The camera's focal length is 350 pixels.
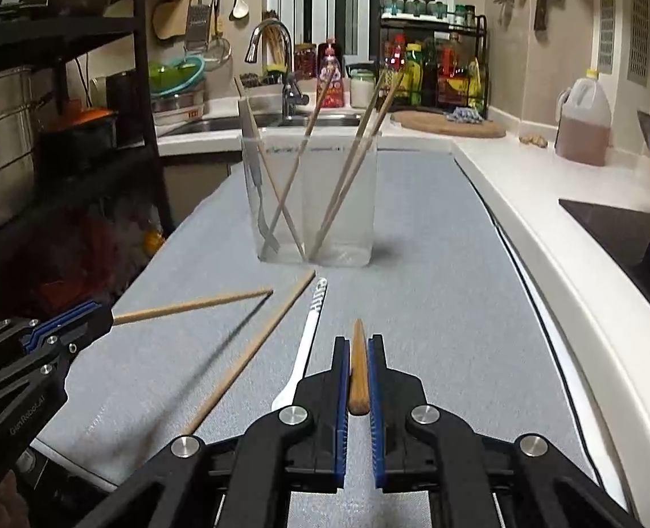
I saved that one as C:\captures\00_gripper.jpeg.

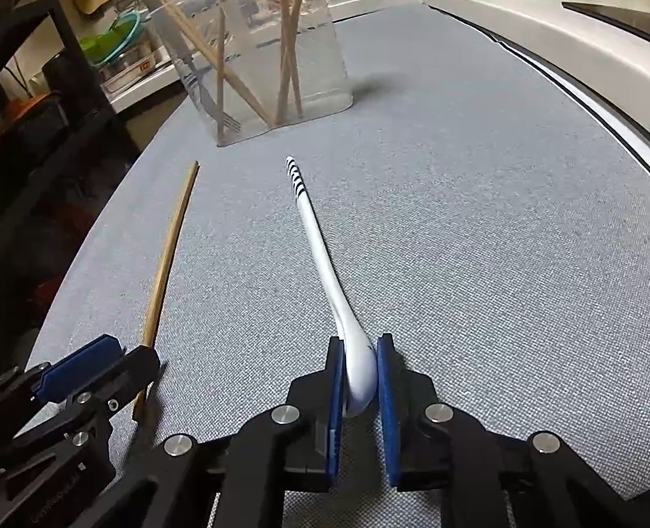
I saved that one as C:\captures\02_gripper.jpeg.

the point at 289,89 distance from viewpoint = 280 mm
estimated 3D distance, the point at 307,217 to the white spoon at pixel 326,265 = 42 mm
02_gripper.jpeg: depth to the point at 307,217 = 193 mm
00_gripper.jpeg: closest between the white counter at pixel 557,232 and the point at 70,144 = the white counter at pixel 557,232
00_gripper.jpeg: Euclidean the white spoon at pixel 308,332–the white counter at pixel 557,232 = 314 mm
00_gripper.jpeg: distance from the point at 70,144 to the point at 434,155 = 879 mm
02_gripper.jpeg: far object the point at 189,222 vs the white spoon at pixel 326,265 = the point at 189,222
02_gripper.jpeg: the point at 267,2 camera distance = 219 mm
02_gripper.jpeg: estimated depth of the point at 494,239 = 146 mm
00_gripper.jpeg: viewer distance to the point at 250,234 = 490 mm
